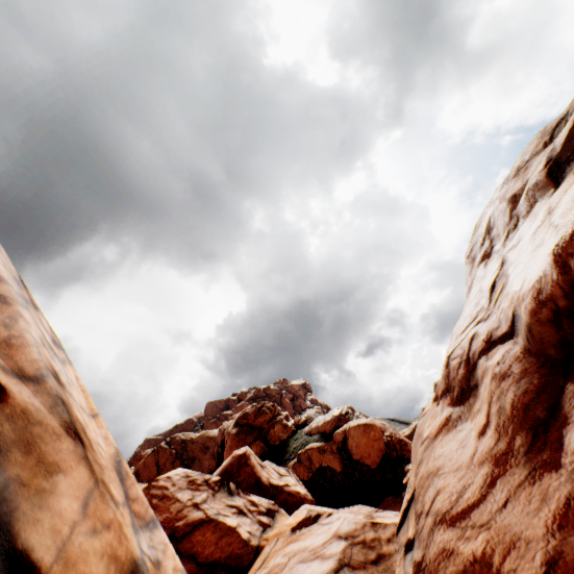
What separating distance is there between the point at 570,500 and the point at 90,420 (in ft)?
24.7

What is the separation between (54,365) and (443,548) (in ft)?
23.0

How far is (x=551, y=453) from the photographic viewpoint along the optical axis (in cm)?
450

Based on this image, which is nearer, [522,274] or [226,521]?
[522,274]

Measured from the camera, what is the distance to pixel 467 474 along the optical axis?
5896 millimetres

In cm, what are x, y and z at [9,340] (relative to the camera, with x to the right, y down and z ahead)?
(-397, 77, 498)

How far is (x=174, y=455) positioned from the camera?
67888 mm

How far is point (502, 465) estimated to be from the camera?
17.0 feet

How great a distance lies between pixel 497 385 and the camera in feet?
19.7

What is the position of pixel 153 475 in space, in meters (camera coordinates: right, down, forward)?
(-25.66, 36.67, 66.04)

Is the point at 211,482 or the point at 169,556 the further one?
the point at 211,482

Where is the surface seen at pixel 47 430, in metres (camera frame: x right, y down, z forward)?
(-3.10, 1.87, 4.47)

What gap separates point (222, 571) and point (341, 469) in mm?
28821

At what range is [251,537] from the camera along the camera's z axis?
1482cm

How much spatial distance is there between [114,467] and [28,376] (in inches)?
104

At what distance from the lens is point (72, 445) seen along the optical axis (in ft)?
15.8

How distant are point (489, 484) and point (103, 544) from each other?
562cm

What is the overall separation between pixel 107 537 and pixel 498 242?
43.2ft

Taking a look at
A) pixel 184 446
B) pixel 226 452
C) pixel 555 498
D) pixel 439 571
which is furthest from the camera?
pixel 184 446

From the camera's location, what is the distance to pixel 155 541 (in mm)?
6135

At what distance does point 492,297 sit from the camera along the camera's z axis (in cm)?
871

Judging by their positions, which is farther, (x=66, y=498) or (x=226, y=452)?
(x=226, y=452)

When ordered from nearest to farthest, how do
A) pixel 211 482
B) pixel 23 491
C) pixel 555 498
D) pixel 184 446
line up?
pixel 23 491
pixel 555 498
pixel 211 482
pixel 184 446
